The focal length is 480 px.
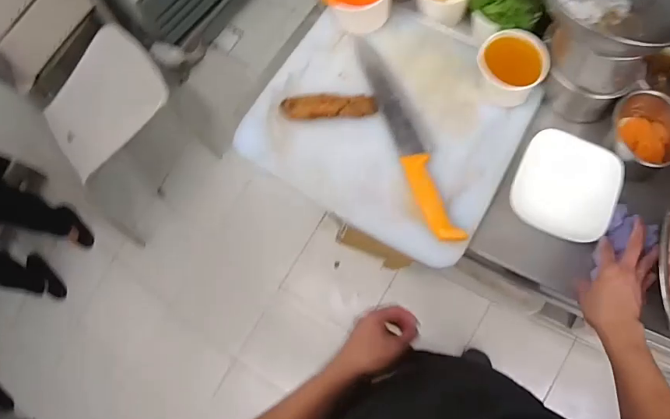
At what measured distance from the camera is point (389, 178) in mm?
663

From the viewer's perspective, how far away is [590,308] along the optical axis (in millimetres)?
506

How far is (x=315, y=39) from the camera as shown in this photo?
2.426ft

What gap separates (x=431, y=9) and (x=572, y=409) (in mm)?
1237

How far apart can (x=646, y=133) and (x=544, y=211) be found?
241 mm

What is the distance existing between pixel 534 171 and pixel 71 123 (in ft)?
4.209

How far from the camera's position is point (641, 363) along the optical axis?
0.438 meters

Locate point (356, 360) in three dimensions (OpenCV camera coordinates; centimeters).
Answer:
(1.8, 17.4, 53.6)

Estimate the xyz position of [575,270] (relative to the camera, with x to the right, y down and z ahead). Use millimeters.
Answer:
(322, 95, 603)

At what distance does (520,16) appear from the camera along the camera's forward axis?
65.0cm

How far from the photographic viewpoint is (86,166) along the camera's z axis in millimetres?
1323

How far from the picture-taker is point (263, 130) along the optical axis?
729 mm

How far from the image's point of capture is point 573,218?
594 millimetres

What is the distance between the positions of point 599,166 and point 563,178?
0.195ft

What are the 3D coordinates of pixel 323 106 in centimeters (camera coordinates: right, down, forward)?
(-1.7, -14.8, 68.9)

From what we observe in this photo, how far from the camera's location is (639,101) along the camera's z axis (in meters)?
0.599
